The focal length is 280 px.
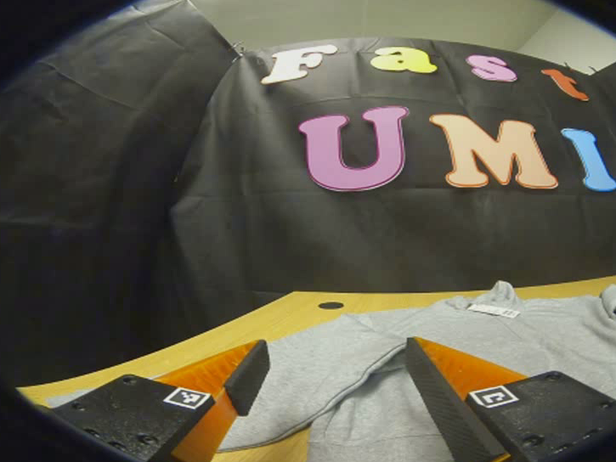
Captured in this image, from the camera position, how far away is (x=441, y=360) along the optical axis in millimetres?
99

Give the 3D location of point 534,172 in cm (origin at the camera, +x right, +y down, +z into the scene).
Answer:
(60.4, -19.2, 53.3)

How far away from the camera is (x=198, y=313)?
703mm

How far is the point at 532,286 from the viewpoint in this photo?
1.732 ft

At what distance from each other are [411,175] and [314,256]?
1.107 ft

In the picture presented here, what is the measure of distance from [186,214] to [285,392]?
0.647 metres

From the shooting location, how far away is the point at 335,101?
2.226ft

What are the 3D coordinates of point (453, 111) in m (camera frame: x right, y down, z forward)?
(0.386, -0.381, 0.603)

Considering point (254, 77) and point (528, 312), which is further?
point (254, 77)

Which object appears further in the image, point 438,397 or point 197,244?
point 197,244

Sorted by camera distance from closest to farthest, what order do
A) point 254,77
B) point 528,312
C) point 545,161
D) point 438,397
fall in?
1. point 438,397
2. point 528,312
3. point 545,161
4. point 254,77

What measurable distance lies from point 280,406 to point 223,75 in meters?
1.008

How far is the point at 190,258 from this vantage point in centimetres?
70.4

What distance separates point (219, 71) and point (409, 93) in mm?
621

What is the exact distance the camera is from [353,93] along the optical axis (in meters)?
0.668

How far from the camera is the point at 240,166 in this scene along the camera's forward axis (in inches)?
28.70

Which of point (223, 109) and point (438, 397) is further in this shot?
point (223, 109)

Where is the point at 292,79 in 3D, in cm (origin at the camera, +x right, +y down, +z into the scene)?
(-6.1, -52.5, 71.2)

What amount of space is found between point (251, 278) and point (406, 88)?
75.1 centimetres

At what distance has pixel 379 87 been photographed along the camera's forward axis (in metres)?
0.653

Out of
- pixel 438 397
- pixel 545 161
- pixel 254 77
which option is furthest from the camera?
pixel 254 77

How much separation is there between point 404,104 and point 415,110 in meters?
0.040

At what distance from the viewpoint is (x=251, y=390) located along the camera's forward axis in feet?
0.346
